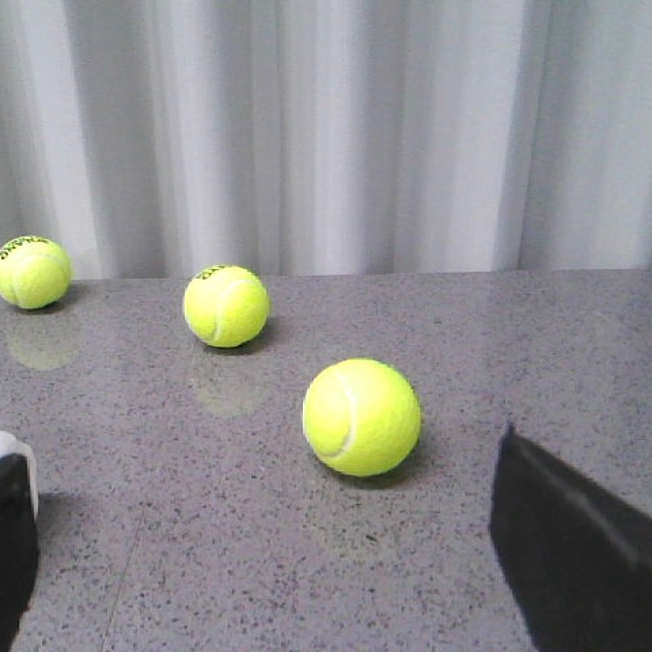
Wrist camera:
Question: If a crop box centered on the yellow ball seen at [361, 410] were slid until it was centered on the tennis ball seen at [226, 302], would it slide left or right?
Answer: left

Question: If the tennis ball seen at [226, 302] and the yellow ball seen at [361, 410] swapped places, which one would move rightward in the picture, the yellow ball seen at [361, 410] or the tennis ball seen at [226, 302]?
Answer: the tennis ball

